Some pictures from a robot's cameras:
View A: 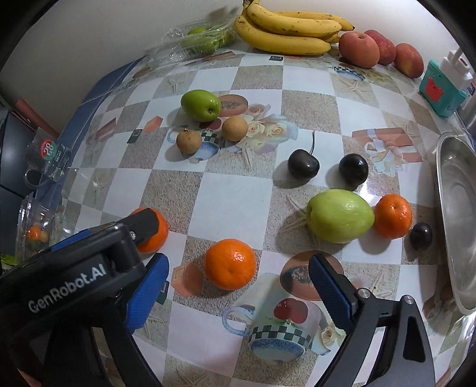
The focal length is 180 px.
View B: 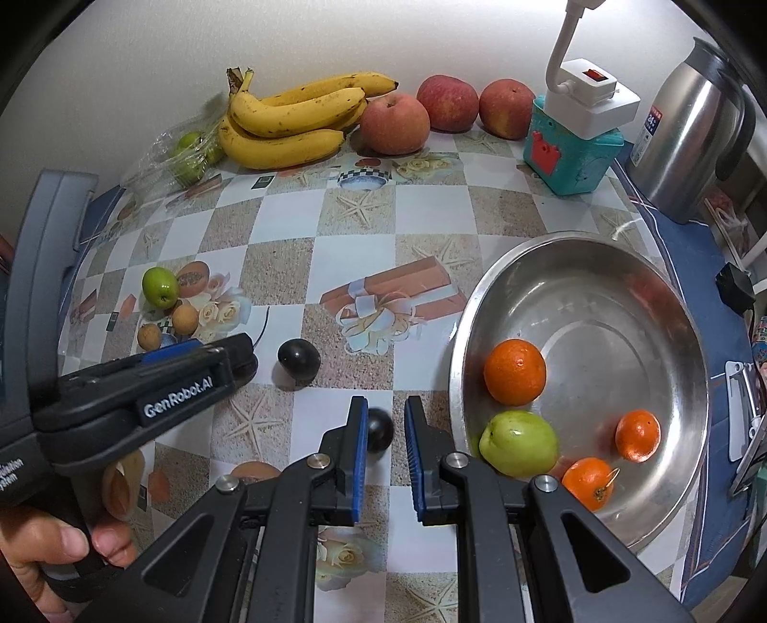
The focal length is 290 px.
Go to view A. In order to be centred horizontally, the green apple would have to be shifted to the left.
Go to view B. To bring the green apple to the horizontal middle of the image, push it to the right.
